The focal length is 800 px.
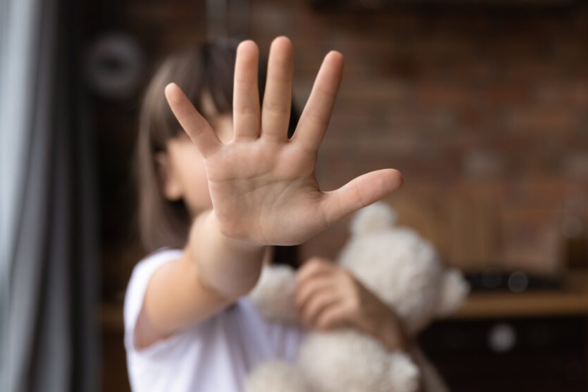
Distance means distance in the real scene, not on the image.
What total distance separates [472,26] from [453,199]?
0.62 metres

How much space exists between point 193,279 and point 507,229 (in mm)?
2360

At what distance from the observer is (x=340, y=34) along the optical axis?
2.77m

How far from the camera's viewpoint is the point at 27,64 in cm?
150

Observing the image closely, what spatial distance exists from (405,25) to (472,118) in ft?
1.34

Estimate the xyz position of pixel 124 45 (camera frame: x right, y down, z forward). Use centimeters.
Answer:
(-53, -46, 252)

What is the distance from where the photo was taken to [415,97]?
283 cm

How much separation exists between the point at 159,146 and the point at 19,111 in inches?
27.7

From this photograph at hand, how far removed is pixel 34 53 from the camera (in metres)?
1.52

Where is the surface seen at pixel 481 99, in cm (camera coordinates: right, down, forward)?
(67, -35, 288)

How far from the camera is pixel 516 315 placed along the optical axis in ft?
7.58

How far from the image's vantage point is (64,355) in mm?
1654

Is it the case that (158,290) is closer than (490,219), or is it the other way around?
(158,290)

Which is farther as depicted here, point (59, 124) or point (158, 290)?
point (59, 124)

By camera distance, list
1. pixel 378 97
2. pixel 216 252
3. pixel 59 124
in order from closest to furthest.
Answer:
pixel 216 252 < pixel 59 124 < pixel 378 97

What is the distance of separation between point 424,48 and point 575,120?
2.09 ft

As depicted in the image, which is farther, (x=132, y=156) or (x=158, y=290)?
(x=132, y=156)

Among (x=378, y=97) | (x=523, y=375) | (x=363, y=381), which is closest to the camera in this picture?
(x=363, y=381)

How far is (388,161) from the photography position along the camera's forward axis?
2818 mm

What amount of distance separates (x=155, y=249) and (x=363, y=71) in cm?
192

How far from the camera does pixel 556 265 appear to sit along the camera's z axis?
2912 mm

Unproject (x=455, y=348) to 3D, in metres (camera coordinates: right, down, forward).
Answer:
(0.47, 0.44, 2.29)

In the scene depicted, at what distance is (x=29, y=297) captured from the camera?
1.54 metres
